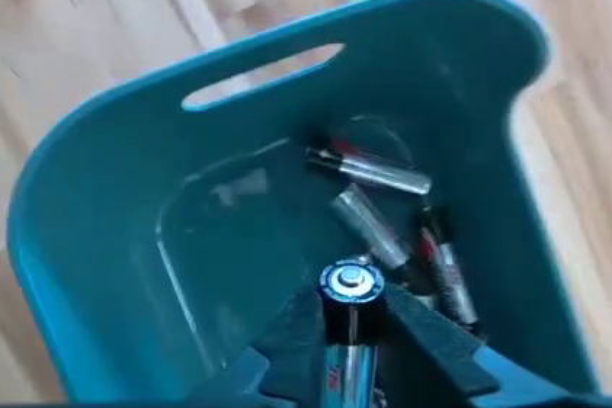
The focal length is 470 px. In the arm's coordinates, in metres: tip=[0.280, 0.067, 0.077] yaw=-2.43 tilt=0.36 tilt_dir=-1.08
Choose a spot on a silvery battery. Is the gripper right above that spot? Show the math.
Silvery battery: at (346, 376)
Spot straight below the gripper: (354, 303)
Offset right in the image ≈ -0.002 m
Offset up in the image ≈ -0.015 m
Image right, in the arm's axes = (cos(yaw), sin(yaw)) = (cos(-2.43), sin(-2.43)) = (-0.757, -0.653)
Image up, in the arm's axes = (-sin(yaw), cos(yaw)) = (0.653, -0.757)
Move = offset right × image right + offset up × image up = -0.002 × (-0.757, -0.653) + (-0.015) × (0.653, -0.757) = (-0.008, 0.013) m
Target = tip + move = (0.280, 0.067) + (-0.008, 0.013) = (0.272, 0.080) m
Distance to move = √((-0.008)² + 0.013²) = 0.015 m
Lined up (within 0.02 m)? 0.015 < 0.02, so yes
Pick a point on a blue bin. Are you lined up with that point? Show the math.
Blue bin: at (112, 208)
Spot straight below the gripper: (354, 303)
Offset right in the image ≈ -0.070 m
Offset up in the image ≈ 0.022 m
Image right, in the arm's axes = (cos(yaw), sin(yaw)) = (cos(-2.43), sin(-2.43)) = (-0.757, -0.653)
Image up, in the arm's axes = (-sin(yaw), cos(yaw)) = (0.653, -0.757)
Move = offset right × image right + offset up × image up = -0.070 × (-0.757, -0.653) + 0.022 × (0.653, -0.757) = (0.067, 0.029) m
Target = tip + move = (0.280, 0.067) + (0.067, 0.029) = (0.347, 0.096) m
Distance to move = √(0.067² + 0.029²) = 0.073 m
Lined up (within 0.02 m)? 0.073 ≥ 0.02, so no
